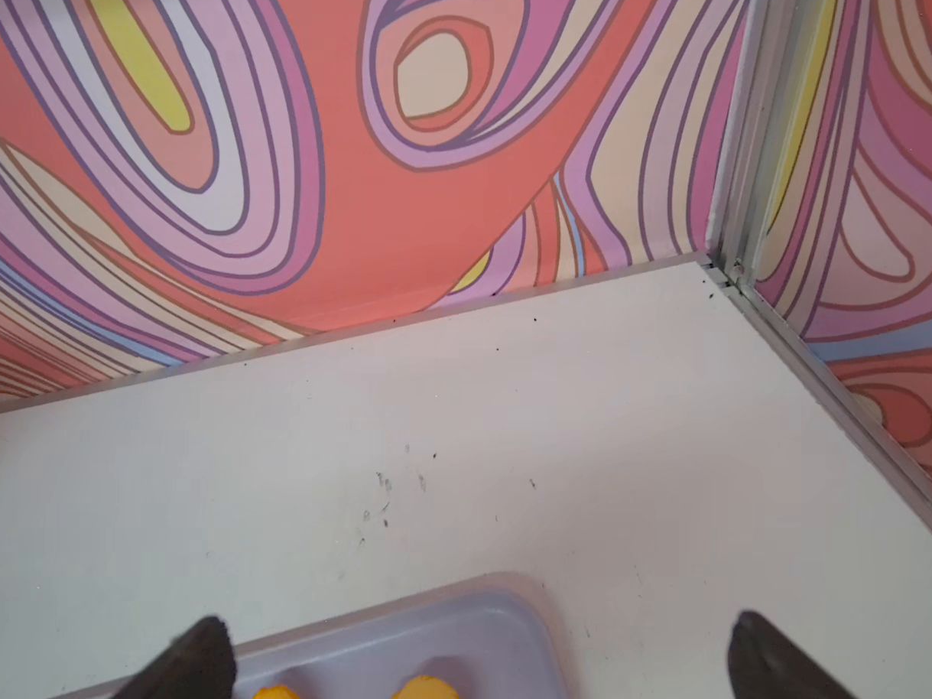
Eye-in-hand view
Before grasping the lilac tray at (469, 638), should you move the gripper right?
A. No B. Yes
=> A.
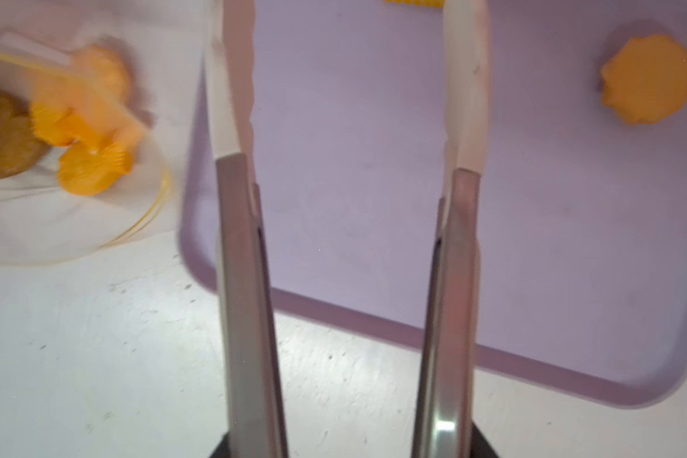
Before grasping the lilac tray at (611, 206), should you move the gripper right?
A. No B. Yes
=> B.
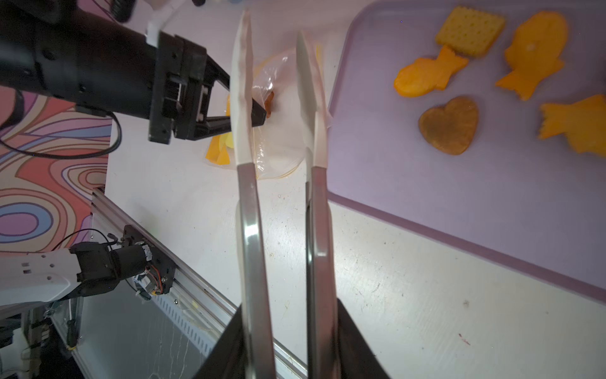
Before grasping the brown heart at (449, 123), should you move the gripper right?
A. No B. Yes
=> B.
